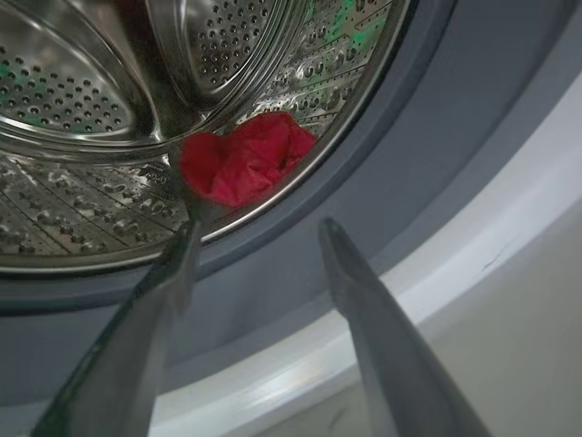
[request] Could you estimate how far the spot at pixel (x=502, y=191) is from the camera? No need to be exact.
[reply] The camera sees the spot at pixel (x=502, y=191) at a depth of 196 mm.
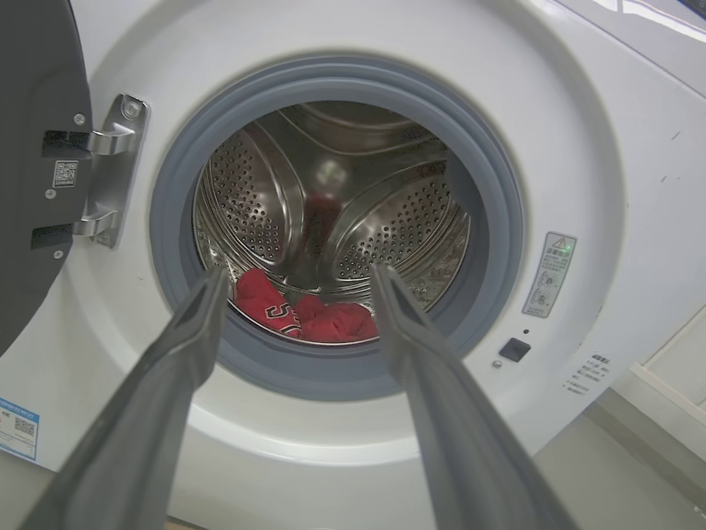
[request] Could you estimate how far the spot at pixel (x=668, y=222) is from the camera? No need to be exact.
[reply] The camera sees the spot at pixel (x=668, y=222) at a depth of 315 mm.
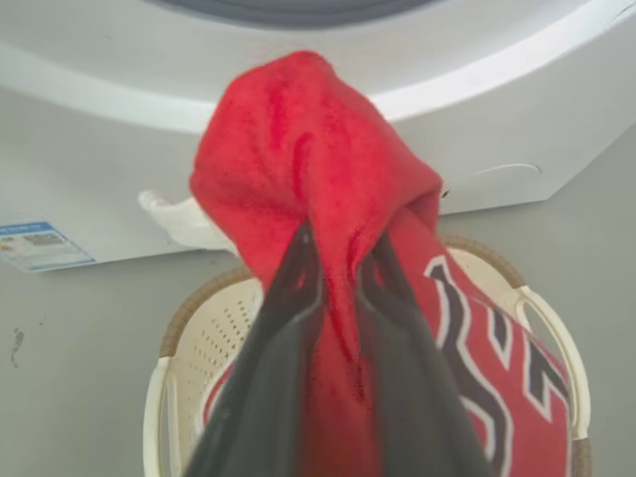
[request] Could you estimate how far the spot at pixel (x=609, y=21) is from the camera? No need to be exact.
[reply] The camera sees the spot at pixel (x=609, y=21) at a depth of 265 mm.
